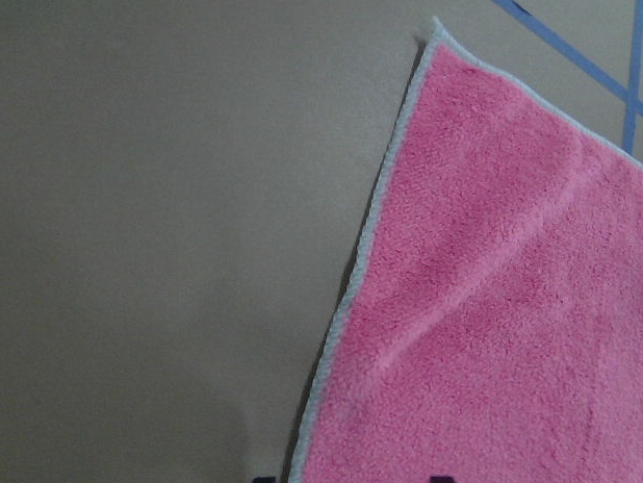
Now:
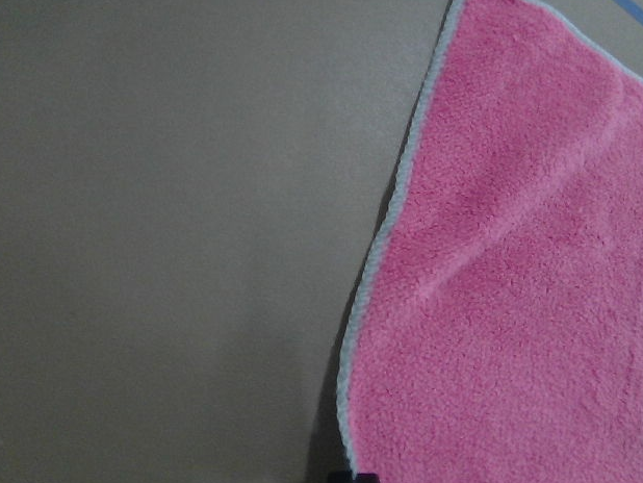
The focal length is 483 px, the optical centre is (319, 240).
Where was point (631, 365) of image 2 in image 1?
[589, 422]
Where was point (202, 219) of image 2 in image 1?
[166, 301]
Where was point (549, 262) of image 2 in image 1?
[508, 324]
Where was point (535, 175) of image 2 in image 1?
[493, 242]
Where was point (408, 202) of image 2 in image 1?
[369, 274]
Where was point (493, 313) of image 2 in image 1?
[452, 378]
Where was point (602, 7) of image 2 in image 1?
[562, 70]
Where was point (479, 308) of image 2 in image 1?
[438, 374]
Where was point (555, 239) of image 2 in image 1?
[513, 301]
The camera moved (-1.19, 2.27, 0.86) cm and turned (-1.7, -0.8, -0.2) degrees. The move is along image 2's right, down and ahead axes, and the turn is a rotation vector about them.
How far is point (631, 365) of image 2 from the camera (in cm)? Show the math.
Same point in image 1: (589, 422)
Lens distortion: small
With the camera's turn undone = (589, 422) rotated by (1.7, 0.8, 0.2) degrees = (594, 408)
Parallax in y = 408 - 365 = 43 px
Pixels from centre = 408 - 240 = 168 px
Depth = (focal length * move down - pixels from centre * move ahead) / parallax = (483 * 2.27 - 168 * 0.86) / 43 = (1096.41 - 144.48) / 43 = 951.93 / 43 = 22.1 cm
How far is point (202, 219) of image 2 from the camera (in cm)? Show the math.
Same point in image 1: (166, 301)
Lens distortion: small
With the camera's turn undone = (166, 301) rotated by (1.7, 0.8, 0.2) degrees = (174, 286)
Parallax in y = 286 - 219 = 67 px
Pixels from centre = 286 - 240 = 46 px
Depth = (focal length * move down - pixels from centre * move ahead) / parallax = (483 * 2.27 - 46 * 0.86) / 67 = (1096.41 - 39.56) / 67 = 1056.85 / 67 = 15.8 cm
